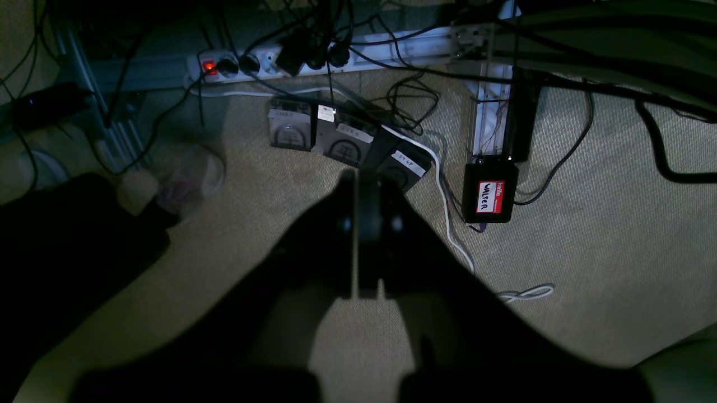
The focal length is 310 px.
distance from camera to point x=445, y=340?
Its depth is about 0.065 m.
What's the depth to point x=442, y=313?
Roughly 0.066 m.
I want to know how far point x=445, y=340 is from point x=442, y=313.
roughly 0.006 m
